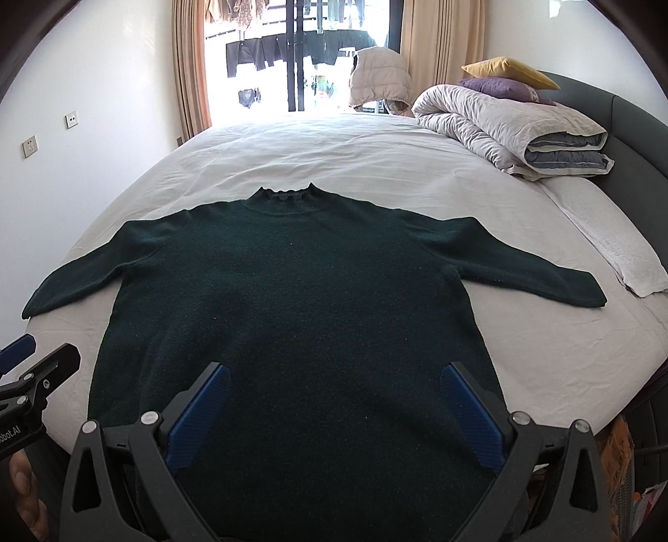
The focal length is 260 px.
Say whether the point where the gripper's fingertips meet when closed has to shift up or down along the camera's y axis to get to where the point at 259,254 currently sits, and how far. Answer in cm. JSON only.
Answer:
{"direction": "up", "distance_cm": 8.0}

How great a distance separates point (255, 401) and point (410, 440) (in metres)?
0.130

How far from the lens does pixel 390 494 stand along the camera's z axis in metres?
0.143

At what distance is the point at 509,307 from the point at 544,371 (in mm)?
103

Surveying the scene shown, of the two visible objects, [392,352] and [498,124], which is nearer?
[392,352]

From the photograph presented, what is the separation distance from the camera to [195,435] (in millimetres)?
69

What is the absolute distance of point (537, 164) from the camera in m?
0.638

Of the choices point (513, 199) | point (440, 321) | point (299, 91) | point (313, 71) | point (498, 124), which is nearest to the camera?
point (440, 321)

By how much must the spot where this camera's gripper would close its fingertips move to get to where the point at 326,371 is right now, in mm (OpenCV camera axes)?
(-9, 35, 82)

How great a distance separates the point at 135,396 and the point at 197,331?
0.097 m

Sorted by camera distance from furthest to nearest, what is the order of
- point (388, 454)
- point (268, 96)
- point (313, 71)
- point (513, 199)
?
point (268, 96) → point (313, 71) → point (513, 199) → point (388, 454)

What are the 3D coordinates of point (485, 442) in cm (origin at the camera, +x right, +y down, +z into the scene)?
(4.8, 5.0, 6.1)

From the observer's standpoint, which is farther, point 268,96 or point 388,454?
point 268,96

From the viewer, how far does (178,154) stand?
2.387 ft

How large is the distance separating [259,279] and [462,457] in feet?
0.906

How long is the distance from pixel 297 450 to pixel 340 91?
3.455 metres

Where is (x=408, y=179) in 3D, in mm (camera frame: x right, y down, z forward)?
(167, -251, 536)

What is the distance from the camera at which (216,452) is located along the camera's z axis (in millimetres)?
155

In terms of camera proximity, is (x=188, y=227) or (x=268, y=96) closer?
(x=188, y=227)

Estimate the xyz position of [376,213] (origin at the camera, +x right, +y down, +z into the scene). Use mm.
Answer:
(66, -122, 400)

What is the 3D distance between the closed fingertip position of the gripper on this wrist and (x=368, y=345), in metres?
0.108

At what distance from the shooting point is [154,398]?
172 mm

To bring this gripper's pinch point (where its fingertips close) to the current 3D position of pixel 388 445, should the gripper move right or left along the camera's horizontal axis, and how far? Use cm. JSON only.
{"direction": "right", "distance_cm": 4.0}

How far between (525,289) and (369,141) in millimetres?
700

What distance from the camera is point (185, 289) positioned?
0.870 ft

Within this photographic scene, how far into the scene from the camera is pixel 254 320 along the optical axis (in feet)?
0.799

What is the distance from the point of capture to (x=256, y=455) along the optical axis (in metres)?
0.158
